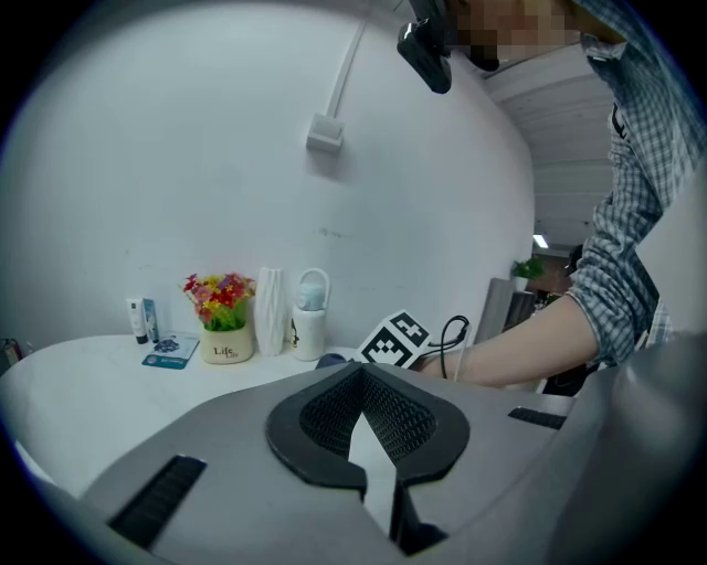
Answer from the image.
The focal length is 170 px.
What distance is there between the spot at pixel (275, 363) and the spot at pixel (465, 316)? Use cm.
88.3 cm
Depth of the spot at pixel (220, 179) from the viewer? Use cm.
29.9 cm
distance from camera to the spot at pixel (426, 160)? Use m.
0.507 m
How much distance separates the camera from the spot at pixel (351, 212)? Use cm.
44.8 cm
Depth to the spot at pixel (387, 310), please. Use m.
0.563 m
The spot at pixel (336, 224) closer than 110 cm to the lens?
yes
